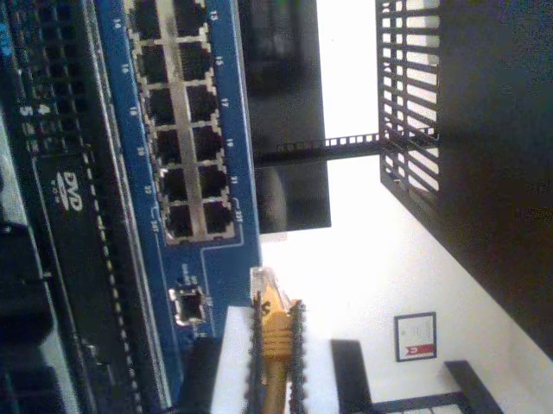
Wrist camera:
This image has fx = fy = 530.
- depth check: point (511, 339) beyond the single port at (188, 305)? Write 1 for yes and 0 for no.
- 1
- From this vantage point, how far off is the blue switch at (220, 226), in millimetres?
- Roughly 201 millimetres
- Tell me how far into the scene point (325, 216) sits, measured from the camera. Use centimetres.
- Roughly 271.8 centimetres
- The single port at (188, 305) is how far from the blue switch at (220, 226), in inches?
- Roughly 1.4 inches
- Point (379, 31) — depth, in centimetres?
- Roughly 59.1 centimetres
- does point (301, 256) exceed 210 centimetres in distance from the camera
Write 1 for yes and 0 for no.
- 1
